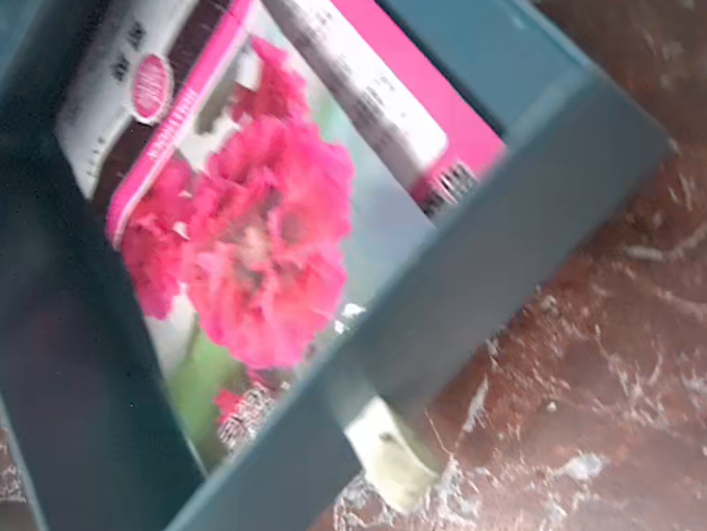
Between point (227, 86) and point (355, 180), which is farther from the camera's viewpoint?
point (227, 86)

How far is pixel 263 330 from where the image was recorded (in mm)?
225

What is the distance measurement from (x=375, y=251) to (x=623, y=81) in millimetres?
115

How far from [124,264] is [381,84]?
0.12 metres

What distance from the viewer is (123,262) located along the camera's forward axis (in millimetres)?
273

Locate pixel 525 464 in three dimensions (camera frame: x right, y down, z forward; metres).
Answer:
(0.063, 0.067, 0.258)

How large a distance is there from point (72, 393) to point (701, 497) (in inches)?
8.03

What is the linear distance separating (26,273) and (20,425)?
60 millimetres

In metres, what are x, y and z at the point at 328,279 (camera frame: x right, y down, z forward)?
(-0.007, 0.003, 0.209)

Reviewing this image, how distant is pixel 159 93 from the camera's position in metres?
0.26

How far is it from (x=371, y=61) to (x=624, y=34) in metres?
0.10

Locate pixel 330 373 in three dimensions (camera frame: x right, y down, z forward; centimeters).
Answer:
(-0.4, 2.0, 14.7)

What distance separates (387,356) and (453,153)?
0.06 metres

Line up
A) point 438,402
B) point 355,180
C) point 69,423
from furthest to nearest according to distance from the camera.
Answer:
point 438,402, point 69,423, point 355,180

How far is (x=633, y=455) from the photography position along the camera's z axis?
234 mm

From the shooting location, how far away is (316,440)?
0.17 m

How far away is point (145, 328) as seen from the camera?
264 mm

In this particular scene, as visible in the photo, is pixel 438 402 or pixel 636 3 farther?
pixel 438 402

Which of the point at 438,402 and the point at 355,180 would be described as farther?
the point at 438,402

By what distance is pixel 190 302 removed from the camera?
0.806ft

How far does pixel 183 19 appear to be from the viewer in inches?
9.77

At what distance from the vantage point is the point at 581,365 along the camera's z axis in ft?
0.81

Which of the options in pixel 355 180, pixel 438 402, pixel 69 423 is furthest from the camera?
pixel 438 402
